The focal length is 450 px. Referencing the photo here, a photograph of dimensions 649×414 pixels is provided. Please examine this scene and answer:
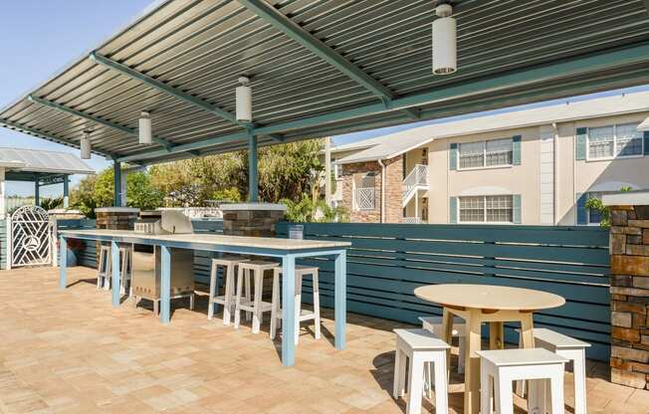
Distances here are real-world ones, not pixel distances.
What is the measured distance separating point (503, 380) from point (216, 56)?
14.7 feet

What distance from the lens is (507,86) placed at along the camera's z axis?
4289mm

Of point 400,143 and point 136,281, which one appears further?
point 400,143

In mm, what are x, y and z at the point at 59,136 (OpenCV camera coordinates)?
(-6018, -1592, 10258)

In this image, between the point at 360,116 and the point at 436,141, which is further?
the point at 436,141

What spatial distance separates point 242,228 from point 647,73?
5.26 meters

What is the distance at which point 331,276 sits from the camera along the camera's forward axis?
6.25m

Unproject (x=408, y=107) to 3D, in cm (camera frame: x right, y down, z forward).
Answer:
(103, -121, 553)

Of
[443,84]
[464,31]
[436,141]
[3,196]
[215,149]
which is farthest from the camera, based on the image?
[436,141]

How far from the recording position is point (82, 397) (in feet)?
10.6

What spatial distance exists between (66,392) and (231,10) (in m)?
3.56

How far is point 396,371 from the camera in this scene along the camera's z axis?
326 centimetres

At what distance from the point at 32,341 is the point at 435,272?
4360mm

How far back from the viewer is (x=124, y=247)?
7.63 metres

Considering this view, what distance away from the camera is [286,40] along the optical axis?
463 centimetres

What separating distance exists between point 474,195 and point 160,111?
38.2 ft

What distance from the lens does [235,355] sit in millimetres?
4227

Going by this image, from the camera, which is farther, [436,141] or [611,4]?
[436,141]

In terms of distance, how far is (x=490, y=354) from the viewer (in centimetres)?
263

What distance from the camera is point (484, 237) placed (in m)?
4.71

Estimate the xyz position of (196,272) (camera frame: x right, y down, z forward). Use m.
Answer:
(-2.44, 1.25, 8.64)

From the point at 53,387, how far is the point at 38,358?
2.89ft

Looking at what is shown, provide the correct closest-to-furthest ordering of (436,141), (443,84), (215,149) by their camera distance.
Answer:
(443,84) → (215,149) → (436,141)
